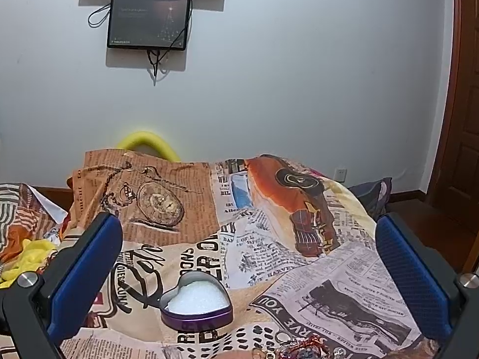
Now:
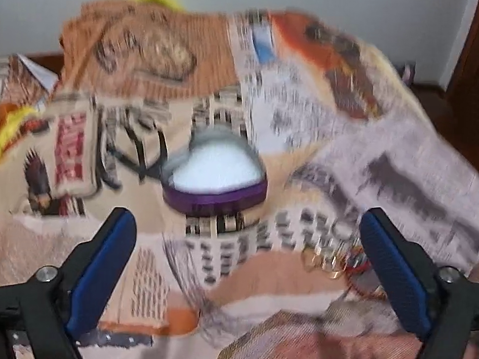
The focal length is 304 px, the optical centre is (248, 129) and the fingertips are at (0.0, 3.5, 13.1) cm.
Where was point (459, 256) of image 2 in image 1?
[377, 347]
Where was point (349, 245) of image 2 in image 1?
[286, 346]
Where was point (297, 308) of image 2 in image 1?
out of view
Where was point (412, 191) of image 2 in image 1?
[347, 307]
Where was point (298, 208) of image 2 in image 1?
[251, 325]
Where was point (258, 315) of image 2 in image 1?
out of view
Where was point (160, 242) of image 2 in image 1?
[160, 347]
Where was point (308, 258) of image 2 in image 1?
[256, 354]
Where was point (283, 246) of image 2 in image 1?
[240, 347]
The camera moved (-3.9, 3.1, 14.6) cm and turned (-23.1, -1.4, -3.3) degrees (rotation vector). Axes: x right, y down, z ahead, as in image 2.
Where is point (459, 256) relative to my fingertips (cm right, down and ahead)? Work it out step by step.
Match in image 1: (377, 347)
Lens distortion: too large to triangulate
Depth ≈ 20.6 cm
Right of the camera ≈ 19.0 cm
Down from the camera ≈ 11.4 cm
From the fingertips = (right, down, depth) − fingertips = (19.0, 11.4, 20.6) − (0.0, 3.5, 13.1) = (19.0, 7.9, 7.5) cm
Between the fingers? no
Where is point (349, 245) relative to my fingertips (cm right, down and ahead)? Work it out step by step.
Match in image 1: (286, 346)
Lens distortion: noticeable, but triangulation still works here
With the camera's turn undone = (286, 346) rotated by (23.1, 1.4, 3.3) degrees = (279, 198)
Disparity in x = 279 − 349 = -70 px
Pixels from centre = 279 − 248 = 31 px
Depth = (focal length × move right − pixels from centre × move ahead) ÷ disparity = (304 × (-3.9) − 31 × 14.6) ÷ (-70) = (-1185.6 − 452.6) ÷ (-70) = -1638.2 ÷ (-70) = 23.4 cm
Right of the camera ≈ 8.5 cm
Down from the camera ≈ 9.9 cm
From the fingertips = (right, down, depth) − fingertips = (8.5, 9.9, 23.4) − (0.0, 3.5, 13.1) = (8.5, 6.4, 10.3) cm
Between the fingers? no
